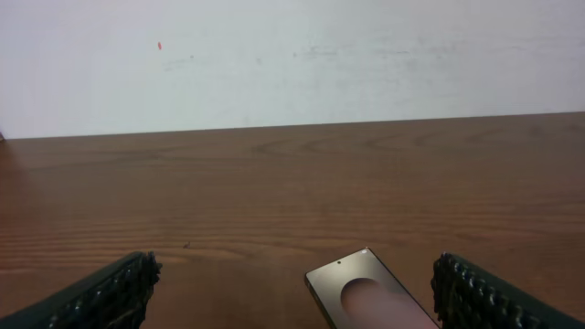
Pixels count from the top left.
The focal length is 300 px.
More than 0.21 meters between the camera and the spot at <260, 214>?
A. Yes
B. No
A
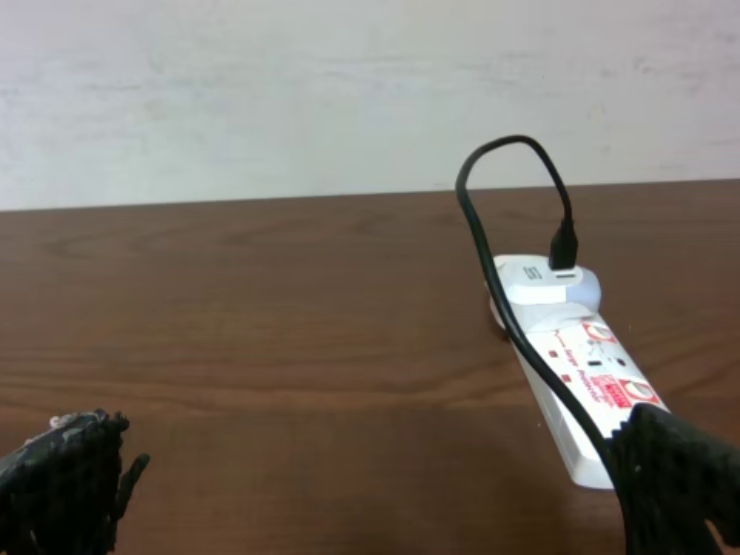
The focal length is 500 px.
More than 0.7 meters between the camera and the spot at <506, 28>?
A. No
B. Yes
A
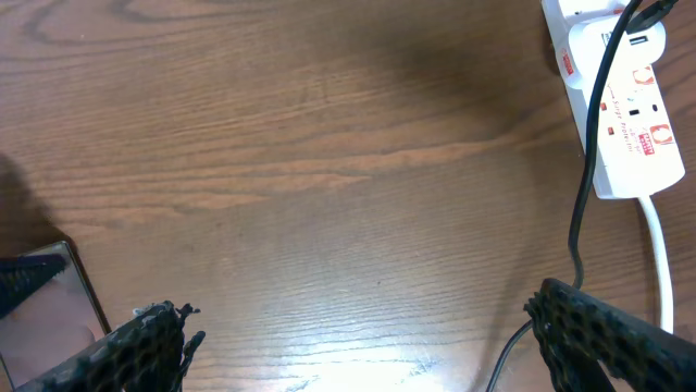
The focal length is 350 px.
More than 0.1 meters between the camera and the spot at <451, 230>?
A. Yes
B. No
A
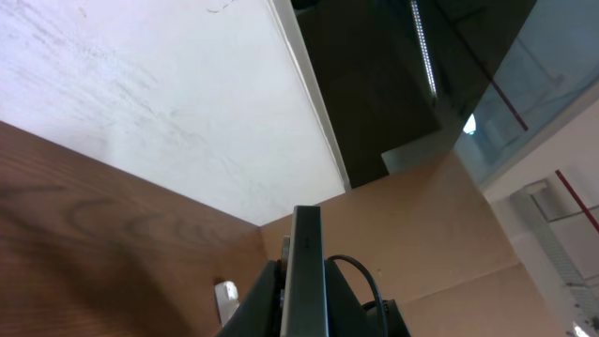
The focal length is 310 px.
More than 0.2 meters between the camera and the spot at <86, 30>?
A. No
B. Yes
B
